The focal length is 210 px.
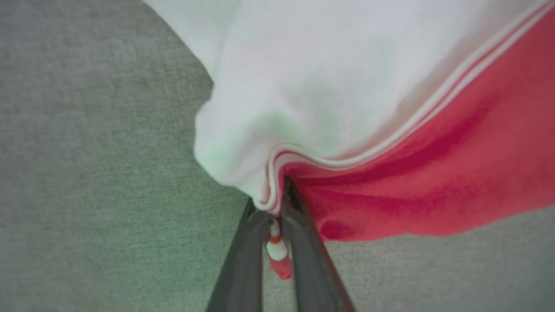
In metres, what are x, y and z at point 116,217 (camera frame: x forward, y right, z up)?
(0.085, -0.065, -0.028)

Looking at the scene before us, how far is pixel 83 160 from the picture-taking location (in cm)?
8.0

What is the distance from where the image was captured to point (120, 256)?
0.292 feet

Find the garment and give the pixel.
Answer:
(434, 173)

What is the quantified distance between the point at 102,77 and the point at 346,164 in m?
0.096

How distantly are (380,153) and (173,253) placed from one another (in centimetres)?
9.5

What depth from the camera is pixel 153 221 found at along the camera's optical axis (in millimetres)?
86

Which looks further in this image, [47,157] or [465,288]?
[465,288]

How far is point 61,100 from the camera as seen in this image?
0.076 m

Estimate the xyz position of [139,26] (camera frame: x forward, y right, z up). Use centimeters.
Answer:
(7.1, -4.7, 4.2)

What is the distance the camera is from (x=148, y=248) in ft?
0.290

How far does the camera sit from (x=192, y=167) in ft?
0.266

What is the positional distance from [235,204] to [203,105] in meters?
0.040

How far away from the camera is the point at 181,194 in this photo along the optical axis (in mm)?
83

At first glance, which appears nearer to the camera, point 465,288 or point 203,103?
point 203,103

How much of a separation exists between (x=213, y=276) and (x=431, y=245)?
104mm

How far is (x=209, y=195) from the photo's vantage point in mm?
83
